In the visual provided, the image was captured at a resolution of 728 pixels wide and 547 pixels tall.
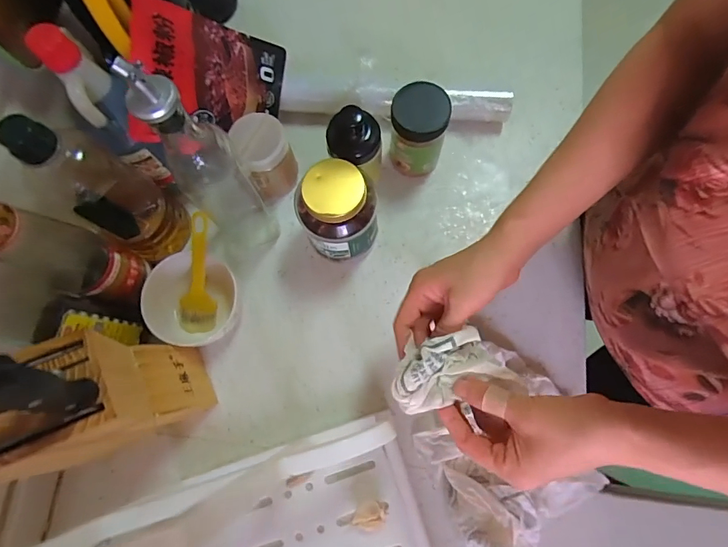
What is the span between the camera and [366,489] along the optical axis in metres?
0.447

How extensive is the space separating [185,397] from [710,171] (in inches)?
18.32

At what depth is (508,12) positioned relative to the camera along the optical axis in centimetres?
94.1

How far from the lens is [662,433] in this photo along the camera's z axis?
26.3 cm

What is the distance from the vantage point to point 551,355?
48.0cm

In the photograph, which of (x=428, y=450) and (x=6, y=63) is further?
(x=428, y=450)

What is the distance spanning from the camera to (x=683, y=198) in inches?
10.50

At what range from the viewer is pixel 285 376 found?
0.487 metres

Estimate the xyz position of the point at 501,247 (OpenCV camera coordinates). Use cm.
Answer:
(10.9, -2.0, 33.1)

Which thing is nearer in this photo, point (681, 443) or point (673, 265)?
point (681, 443)

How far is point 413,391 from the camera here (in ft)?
1.086

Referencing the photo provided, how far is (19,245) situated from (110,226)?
0.267ft

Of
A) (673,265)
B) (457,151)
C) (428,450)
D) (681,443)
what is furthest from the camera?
(457,151)

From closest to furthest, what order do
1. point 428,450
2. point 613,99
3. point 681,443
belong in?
point 681,443, point 613,99, point 428,450

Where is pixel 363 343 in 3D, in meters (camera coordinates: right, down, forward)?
(0.000, 0.082, 0.492)

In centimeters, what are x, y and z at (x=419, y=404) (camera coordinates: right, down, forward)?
(4.4, 10.4, 32.9)

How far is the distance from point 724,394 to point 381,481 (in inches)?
12.52

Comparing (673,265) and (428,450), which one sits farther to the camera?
(428,450)

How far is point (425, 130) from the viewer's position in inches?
17.64

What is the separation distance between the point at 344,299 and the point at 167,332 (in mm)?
201

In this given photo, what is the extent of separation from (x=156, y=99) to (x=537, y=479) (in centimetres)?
36.5

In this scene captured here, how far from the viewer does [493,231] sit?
1.139 feet

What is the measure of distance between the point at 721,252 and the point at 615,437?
135mm
